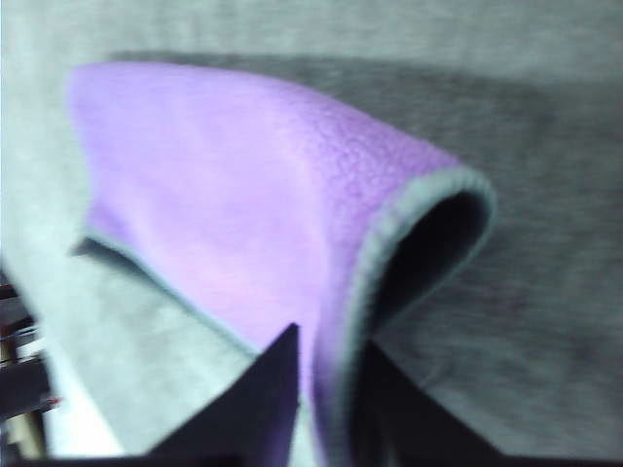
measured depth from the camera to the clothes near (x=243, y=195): 159 mm.
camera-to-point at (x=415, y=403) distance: 81 mm.
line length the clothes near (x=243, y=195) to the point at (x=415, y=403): 100 mm.
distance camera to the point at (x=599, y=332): 91 mm.
